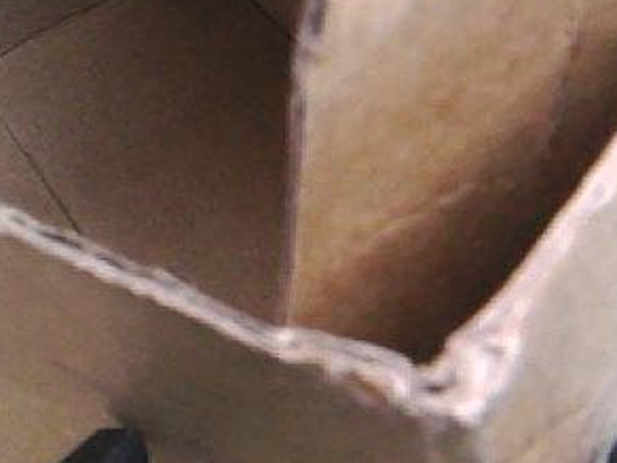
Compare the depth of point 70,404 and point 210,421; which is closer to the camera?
Should be point 210,421.
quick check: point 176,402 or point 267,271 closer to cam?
Closer: point 176,402
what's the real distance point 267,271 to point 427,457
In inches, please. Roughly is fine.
~8 inches
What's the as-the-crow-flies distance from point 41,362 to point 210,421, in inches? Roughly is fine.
Looks like 1 inch.
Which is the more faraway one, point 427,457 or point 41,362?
The more distant is point 41,362.
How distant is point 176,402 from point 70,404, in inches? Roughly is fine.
That's roughly 1 inch.
